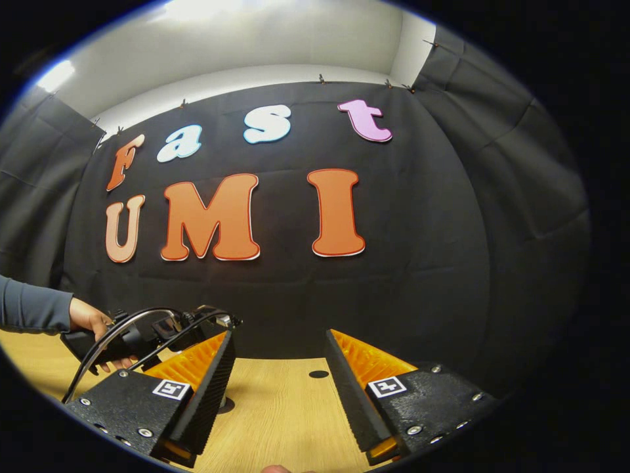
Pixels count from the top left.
| camera depth of the spot at [440, 214] (cm) | 57.1 |
| the spot at [300, 201] behind the spot at [407, 376] (depth) (cm) | 50.9 |
| viewer distance to the spot at [300, 136] (cm) | 62.9 |
| sensor-to-spot at [413, 136] distance (cm) | 63.2 |
| the spot at [364, 176] depth (cm) | 59.5 |
| measured depth of the spot at [331, 177] (cm) | 59.1 |
